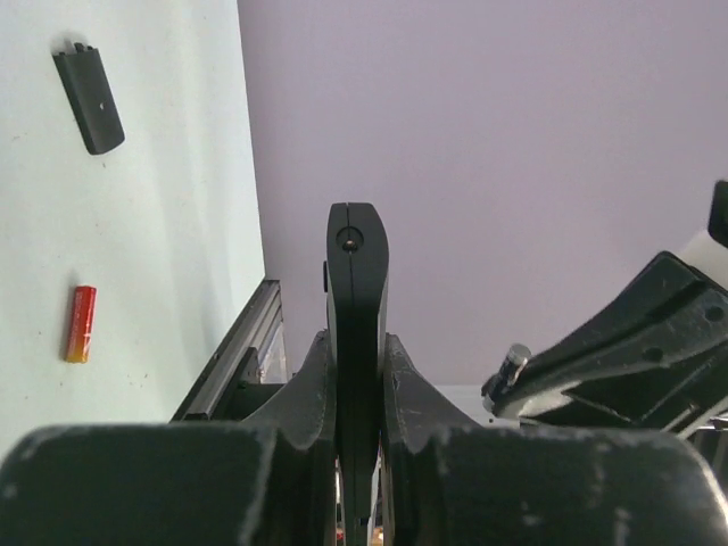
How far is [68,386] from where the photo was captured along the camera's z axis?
0.804 ft

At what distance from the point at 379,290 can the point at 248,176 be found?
571 mm

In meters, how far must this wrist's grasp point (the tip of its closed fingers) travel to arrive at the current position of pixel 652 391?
0.175

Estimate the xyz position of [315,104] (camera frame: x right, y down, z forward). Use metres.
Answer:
(-0.080, -0.265, 0.679)

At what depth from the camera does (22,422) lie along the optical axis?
213mm

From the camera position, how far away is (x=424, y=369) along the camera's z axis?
33.82 inches

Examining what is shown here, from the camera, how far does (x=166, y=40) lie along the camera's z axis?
371 mm

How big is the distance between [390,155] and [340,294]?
0.646 m

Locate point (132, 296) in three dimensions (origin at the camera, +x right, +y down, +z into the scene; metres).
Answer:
(-0.167, 0.014, 0.314)

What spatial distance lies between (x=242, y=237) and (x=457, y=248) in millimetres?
365

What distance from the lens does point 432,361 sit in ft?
2.796

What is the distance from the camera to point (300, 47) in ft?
2.133

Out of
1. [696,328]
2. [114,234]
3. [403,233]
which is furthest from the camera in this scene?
[403,233]

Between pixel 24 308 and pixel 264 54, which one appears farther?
pixel 264 54

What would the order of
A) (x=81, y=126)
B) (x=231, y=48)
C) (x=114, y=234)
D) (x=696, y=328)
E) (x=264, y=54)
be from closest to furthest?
1. (x=696, y=328)
2. (x=81, y=126)
3. (x=114, y=234)
4. (x=231, y=48)
5. (x=264, y=54)

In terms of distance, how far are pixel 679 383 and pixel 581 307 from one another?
626 mm

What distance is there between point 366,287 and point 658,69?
767mm

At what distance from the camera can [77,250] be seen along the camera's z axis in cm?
25.5

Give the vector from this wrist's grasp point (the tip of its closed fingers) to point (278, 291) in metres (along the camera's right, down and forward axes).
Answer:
(-0.157, 0.009, 0.640)

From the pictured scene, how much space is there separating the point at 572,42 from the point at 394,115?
0.276 meters

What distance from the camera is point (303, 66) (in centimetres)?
66.0

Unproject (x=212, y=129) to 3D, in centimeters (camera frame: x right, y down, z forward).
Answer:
(-16.8, -15.9, 47.7)

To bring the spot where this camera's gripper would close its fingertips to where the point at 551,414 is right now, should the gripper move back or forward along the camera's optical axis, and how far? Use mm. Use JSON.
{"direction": "forward", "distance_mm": 86}

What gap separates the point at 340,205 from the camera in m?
0.104

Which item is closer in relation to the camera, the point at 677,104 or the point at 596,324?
the point at 596,324

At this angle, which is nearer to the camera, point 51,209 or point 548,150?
point 51,209

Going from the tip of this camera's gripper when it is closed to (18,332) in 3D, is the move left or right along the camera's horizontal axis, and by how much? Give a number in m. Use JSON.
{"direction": "left", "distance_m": 0.166}
